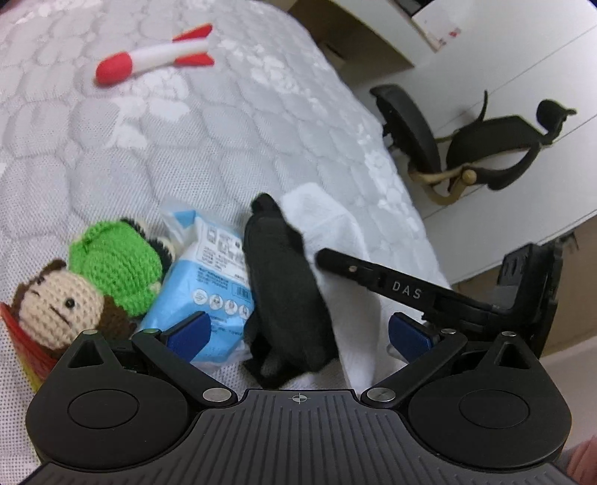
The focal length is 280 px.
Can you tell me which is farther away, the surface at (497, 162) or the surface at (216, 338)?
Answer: the surface at (497, 162)
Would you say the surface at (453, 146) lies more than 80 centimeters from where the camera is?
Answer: yes
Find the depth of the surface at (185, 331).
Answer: approx. 10.8 centimeters
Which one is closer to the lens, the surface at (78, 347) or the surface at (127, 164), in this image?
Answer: the surface at (78, 347)
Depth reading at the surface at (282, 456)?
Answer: approx. 4.2 centimeters
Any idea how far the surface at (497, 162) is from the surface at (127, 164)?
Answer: approx. 96.7 centimeters
